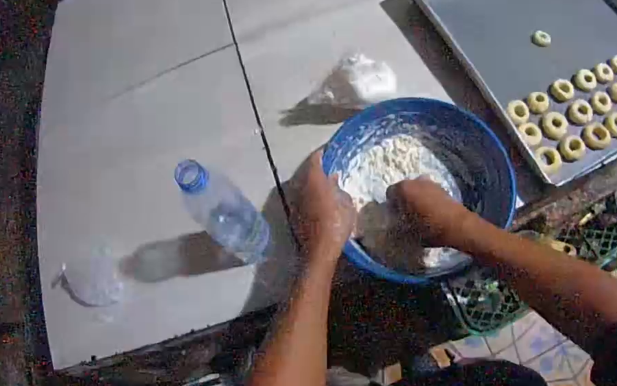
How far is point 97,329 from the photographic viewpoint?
600 mm

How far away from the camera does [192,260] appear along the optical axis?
0.61 meters

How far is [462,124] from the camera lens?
60.6cm

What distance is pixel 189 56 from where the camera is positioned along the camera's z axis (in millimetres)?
755

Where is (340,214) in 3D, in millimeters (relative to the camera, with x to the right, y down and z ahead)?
(38, 25, 495)

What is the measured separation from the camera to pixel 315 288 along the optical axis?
460 millimetres

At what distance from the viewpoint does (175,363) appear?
0.51 meters

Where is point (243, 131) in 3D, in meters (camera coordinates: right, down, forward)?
(-0.109, -0.102, 0.696)

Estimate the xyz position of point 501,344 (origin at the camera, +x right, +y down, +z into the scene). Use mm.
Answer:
(627, 521, 1243)

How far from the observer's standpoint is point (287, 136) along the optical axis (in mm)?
686

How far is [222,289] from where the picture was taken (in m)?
0.60

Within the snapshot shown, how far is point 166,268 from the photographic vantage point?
615 mm
